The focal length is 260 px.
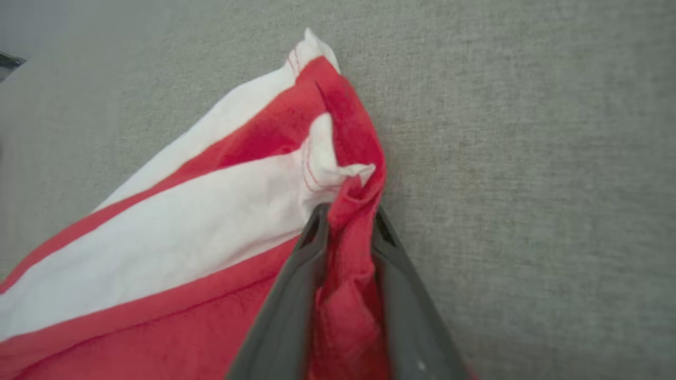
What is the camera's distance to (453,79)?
0.10 meters

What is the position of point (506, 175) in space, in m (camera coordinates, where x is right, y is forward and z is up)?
(0.054, 0.084, 0.004)

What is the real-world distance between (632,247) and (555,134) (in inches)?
1.51

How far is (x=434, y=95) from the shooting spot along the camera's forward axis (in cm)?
9.8

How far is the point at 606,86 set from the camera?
8.0cm

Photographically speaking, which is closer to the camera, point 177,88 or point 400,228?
point 400,228

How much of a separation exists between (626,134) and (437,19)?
0.254ft

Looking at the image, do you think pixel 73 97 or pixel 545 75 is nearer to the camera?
pixel 545 75

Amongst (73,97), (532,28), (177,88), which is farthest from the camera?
(73,97)

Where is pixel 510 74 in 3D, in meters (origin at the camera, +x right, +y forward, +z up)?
(0.061, 0.090, 0.040)

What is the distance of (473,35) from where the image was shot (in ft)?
0.32

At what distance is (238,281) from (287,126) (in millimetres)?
62

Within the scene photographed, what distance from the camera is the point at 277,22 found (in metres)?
0.14

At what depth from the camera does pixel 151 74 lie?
16.8cm

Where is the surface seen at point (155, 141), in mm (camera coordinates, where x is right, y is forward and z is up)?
(-107, 149, 28)

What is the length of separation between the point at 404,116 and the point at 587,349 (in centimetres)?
9.0

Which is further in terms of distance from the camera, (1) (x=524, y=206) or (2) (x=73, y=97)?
(2) (x=73, y=97)

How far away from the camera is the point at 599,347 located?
0.07m

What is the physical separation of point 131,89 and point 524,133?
0.744 feet

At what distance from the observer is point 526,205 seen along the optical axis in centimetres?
8.0

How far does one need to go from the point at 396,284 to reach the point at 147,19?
0.26 m

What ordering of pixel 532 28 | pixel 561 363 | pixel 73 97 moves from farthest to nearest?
pixel 73 97 > pixel 532 28 > pixel 561 363

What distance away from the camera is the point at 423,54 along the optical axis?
104 mm
